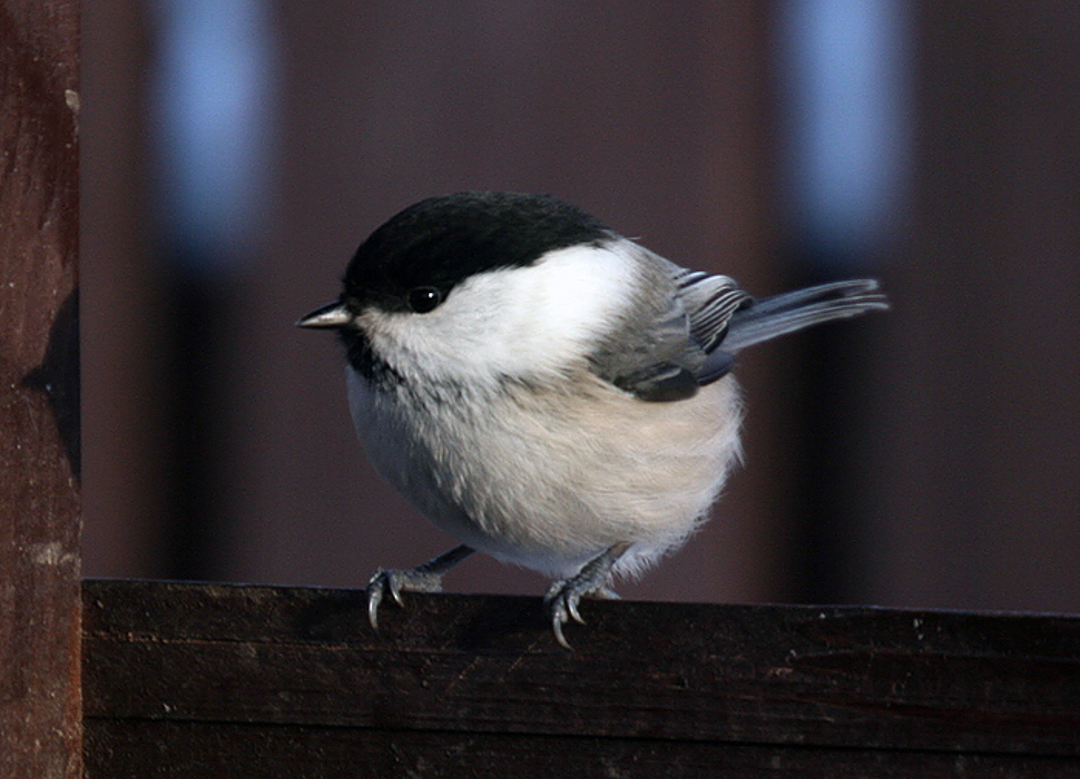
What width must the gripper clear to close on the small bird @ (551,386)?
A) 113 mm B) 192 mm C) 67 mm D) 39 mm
C) 67 mm
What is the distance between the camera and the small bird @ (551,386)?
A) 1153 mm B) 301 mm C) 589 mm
B) 301 mm
